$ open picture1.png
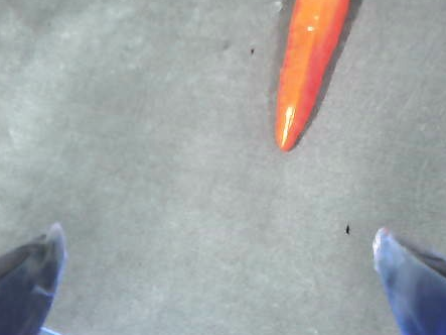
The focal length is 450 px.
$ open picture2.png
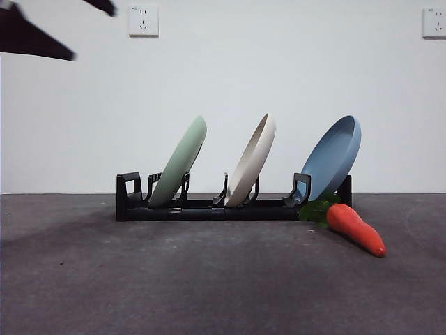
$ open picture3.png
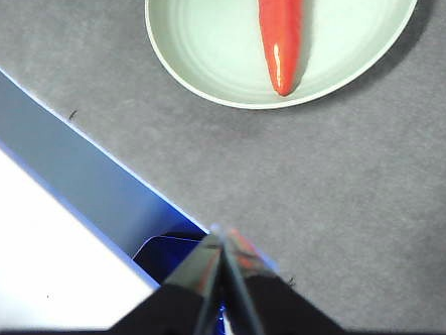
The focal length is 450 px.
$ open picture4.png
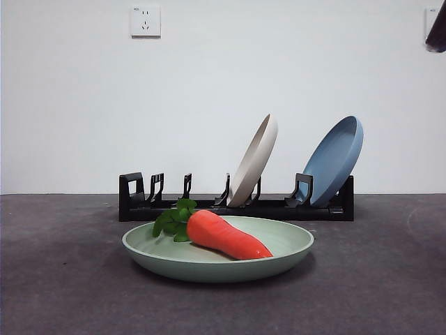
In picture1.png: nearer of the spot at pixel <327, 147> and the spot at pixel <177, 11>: The spot at pixel <327, 147>.
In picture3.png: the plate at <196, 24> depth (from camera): 0.354 m.
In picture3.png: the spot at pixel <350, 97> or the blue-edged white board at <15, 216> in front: The spot at pixel <350, 97>.
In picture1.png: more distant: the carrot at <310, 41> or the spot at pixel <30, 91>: The spot at pixel <30, 91>.
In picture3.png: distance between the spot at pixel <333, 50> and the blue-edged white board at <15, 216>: 0.292 m.
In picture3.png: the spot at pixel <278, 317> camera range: 0.085 m.
